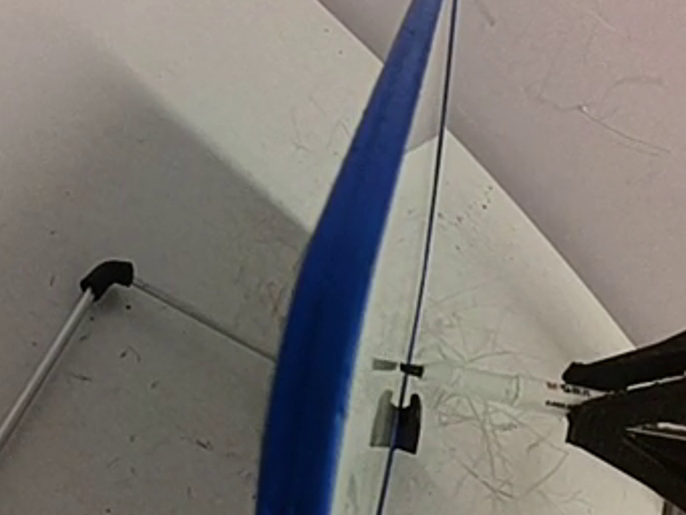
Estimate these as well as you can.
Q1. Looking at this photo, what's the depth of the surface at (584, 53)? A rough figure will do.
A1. 633 mm

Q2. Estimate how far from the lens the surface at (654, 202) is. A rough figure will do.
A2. 638 mm

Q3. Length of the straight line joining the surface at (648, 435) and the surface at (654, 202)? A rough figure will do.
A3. 504 mm

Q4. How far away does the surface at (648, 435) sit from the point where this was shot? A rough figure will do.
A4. 197 mm

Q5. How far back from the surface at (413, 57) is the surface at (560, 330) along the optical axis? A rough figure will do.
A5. 456 mm

